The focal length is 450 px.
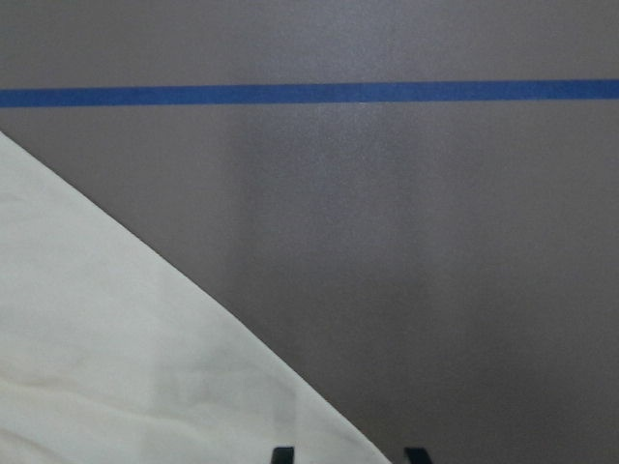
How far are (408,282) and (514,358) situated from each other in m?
0.051

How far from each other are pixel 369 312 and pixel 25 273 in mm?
154

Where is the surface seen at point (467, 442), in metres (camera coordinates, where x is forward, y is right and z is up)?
(0.172, 0.061, -0.082)

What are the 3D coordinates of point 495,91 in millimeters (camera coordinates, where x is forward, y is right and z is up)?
(208, 86, 65)

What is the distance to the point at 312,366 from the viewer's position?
18.3 centimetres

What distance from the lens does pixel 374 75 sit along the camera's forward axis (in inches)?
8.44

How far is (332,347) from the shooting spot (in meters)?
0.184

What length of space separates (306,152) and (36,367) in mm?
149

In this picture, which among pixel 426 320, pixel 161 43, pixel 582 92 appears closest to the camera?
pixel 426 320

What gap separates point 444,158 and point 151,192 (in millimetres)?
135

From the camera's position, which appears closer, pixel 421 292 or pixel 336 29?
pixel 421 292

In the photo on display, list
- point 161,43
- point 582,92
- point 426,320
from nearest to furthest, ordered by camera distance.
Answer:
point 426,320, point 582,92, point 161,43

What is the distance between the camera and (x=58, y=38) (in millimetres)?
231

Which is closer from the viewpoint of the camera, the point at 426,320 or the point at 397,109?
the point at 426,320

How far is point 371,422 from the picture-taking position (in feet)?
0.578

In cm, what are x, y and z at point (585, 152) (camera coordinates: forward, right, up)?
(19.8, 12.2, 3.5)

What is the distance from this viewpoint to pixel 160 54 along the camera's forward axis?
8.86 inches

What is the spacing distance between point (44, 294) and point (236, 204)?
3.65 inches

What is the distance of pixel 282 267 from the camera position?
0.637 ft

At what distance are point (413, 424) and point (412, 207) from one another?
0.293 ft

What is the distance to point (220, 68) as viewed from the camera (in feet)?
0.725

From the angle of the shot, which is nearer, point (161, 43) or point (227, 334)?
point (227, 334)

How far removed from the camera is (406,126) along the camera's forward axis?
8.15 inches
